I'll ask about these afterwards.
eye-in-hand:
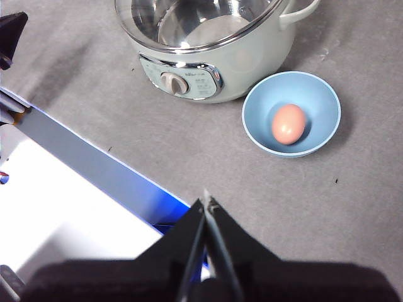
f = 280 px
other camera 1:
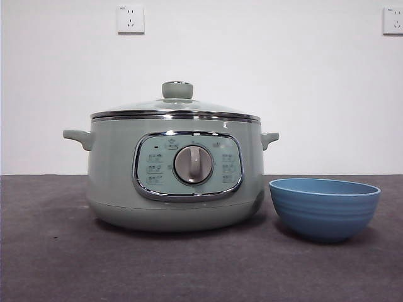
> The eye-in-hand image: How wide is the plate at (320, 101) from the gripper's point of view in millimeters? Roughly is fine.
119 millimeters.
